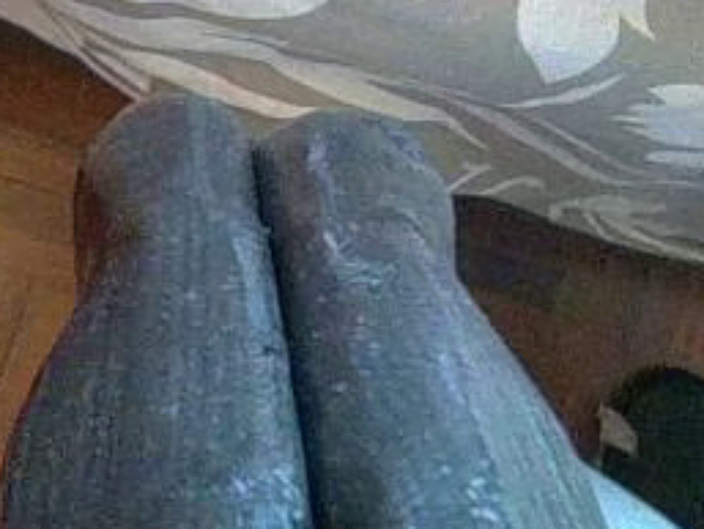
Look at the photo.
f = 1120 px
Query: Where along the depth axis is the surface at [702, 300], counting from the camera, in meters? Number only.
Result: 0.708
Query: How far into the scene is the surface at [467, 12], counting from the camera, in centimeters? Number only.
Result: 27.9
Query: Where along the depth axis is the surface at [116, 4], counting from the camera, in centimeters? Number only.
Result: 30.9
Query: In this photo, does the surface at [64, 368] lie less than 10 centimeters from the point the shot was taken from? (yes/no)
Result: Yes.
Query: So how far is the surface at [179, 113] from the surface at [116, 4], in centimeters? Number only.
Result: 23.5
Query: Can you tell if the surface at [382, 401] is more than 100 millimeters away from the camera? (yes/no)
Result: No.
